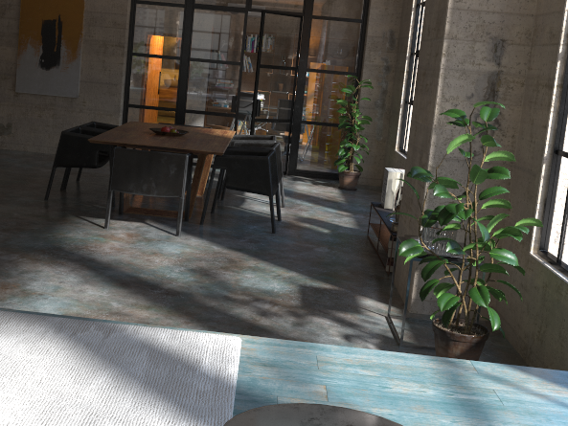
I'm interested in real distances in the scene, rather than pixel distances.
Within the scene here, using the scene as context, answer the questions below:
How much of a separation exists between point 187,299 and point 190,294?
0.12m

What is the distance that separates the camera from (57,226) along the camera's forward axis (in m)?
7.53

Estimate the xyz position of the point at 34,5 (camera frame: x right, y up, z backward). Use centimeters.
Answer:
(-356, 297, -1176)

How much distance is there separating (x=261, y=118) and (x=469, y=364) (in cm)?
848

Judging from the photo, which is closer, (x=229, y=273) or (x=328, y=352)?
(x=328, y=352)

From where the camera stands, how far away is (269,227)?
852 cm

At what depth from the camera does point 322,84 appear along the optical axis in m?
12.3

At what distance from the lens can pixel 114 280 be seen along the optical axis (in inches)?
237

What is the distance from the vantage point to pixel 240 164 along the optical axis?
8.16 m

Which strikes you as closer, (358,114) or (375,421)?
(375,421)

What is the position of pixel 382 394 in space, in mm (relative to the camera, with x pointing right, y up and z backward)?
(367, -682, -3279)

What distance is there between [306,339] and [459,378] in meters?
1.78

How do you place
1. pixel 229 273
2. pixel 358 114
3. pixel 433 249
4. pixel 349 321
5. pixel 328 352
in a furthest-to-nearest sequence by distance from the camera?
pixel 358 114, pixel 229 273, pixel 349 321, pixel 433 249, pixel 328 352

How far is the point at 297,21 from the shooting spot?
12.1 metres

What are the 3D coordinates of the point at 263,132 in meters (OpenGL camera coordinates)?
(-0.29, 1.14, -12.00)

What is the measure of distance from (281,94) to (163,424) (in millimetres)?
9631

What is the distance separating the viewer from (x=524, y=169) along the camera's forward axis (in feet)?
18.6

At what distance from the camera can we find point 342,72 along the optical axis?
12.2 metres

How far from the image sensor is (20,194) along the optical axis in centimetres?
882

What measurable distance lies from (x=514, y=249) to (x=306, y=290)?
1.51 metres

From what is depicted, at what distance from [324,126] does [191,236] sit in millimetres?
5123

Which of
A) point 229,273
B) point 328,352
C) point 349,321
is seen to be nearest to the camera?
point 328,352

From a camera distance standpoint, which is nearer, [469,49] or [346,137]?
[469,49]
